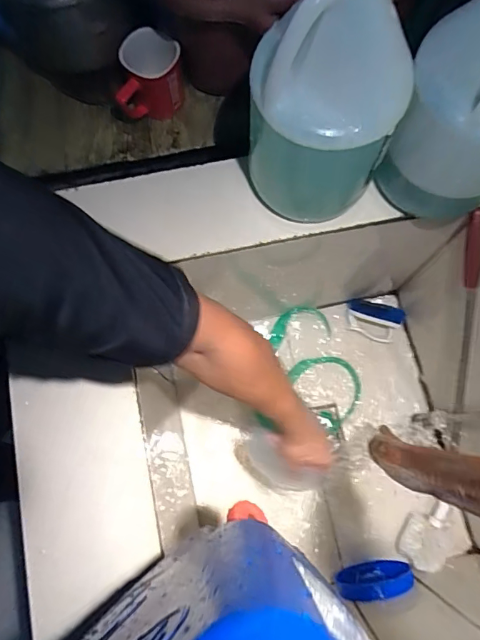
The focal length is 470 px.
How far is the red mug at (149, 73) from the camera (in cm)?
66.1
